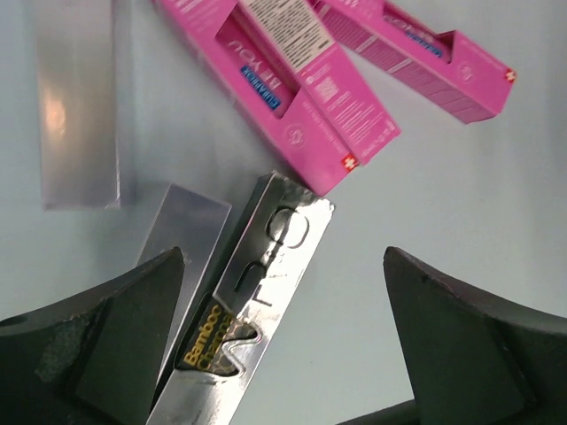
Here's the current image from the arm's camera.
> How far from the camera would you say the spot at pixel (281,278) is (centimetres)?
21.1
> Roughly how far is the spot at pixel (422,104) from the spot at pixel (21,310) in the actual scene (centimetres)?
31.8
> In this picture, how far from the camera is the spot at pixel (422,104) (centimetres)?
27.7
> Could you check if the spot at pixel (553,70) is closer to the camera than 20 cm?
no
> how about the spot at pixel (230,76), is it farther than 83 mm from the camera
yes
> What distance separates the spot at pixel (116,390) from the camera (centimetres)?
9.2
